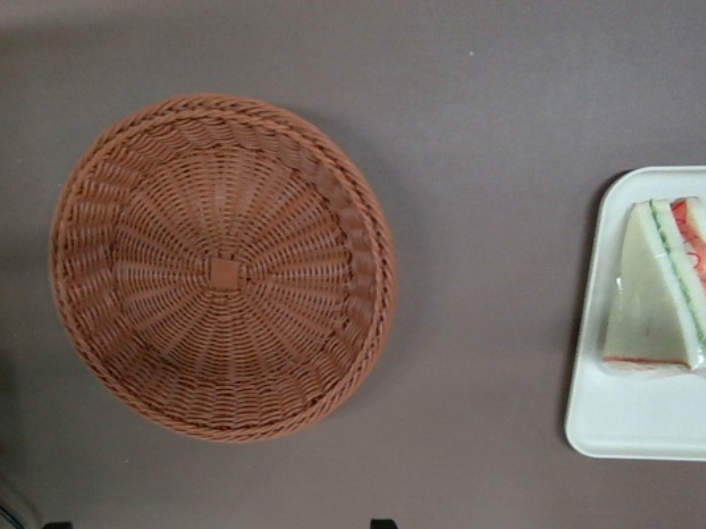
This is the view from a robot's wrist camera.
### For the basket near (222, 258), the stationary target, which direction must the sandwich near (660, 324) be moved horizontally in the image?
left

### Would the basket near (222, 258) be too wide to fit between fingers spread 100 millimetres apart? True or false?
true

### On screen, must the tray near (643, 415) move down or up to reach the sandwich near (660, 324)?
up

